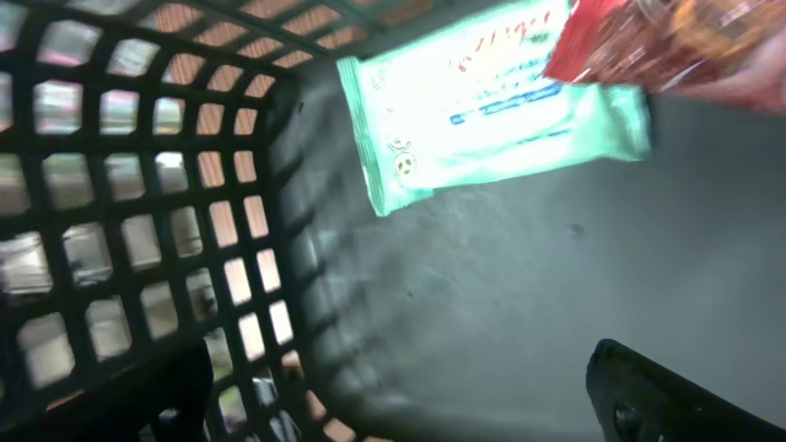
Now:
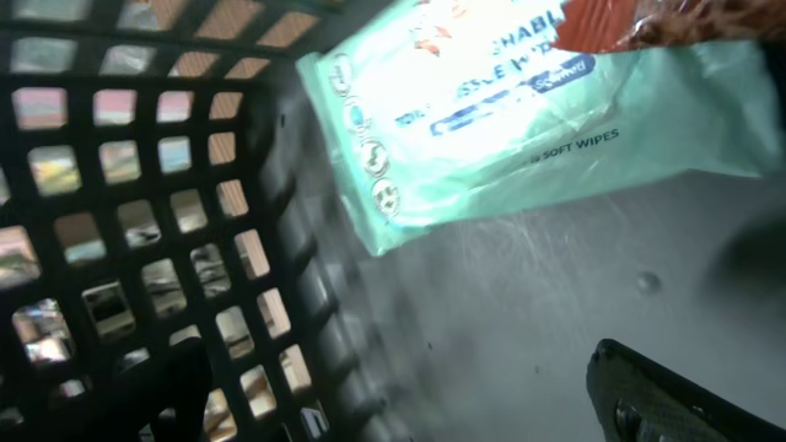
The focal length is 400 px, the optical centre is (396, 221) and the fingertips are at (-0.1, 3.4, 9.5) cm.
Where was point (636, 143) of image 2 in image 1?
[579, 136]
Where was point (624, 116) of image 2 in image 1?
[575, 121]
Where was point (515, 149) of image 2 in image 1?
[508, 136]
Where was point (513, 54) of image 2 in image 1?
[513, 78]
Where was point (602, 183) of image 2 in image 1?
[557, 161]
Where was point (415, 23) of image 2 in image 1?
[447, 49]
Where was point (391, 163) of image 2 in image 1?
[412, 142]
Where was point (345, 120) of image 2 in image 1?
[379, 108]
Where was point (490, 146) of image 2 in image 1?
[491, 134]
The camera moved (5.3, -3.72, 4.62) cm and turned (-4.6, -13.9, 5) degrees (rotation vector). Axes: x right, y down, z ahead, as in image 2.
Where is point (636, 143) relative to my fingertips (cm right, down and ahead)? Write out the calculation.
In image 1: (579, 136)
Lens distortion: small
Corrected for the turn = (579, 136) rotated by (4.6, 13.9, -5) degrees = (709, 61)
Shift in y = 61 - 143 = -82 px
Pixels from centre = 61 - 221 = -160 px
Depth = (focal length × move down - pixels from centre × move ahead) / shift = (400 × (-3.72) - (-160) × 4.62) / (-82) = (-1488 - (-739.2)) / (-82) = -748.8 / (-82) = 9.1 cm
Right of the camera = (x - centre x) × depth / focal length = (636 - 396) × 9.1 / 400 = 5.5 cm
Down from the camera = (y - centre y) × depth / focal length = (143 - 221) × 9.1 / 400 = -1.8 cm
From the fingertips = (right, down, depth) - fingertips = (5.5, -1.8, 9.1) - (-0.1, 3.4, 9.5) = (5.6, -5.2, -0.4) cm
Between the fingers? no
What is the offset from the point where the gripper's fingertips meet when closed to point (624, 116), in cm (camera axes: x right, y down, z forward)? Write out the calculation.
In image 1: (575, 121)
Lens distortion: small
Corrected for the turn = (575, 121) rotated by (4.6, 13.9, -5) degrees = (703, 44)
Shift in x = 703 - 624 = 79 px
Pixels from centre = 703 - 396 = 307 px
Depth = (focal length × move right - pixels from centre × move ahead) / shift = (400 × 5.3 - 307 × 4.62) / 79 = (2120 - 1418.34) / 79 = 701.66 / 79 = 8.9 cm
Right of the camera = (x - centre x) × depth / focal length = (624 - 396) × 8.9 / 400 = 5.1 cm
Down from the camera = (y - centre y) × depth / focal length = (116 - 221) × 8.9 / 400 = -2.3 cm
From the fingertips = (right, down, depth) - fingertips = (5.1, -2.3, 8.9) - (-0.1, 3.4, 9.5) = (5.2, -5.7, -0.6) cm
Between the fingers? no
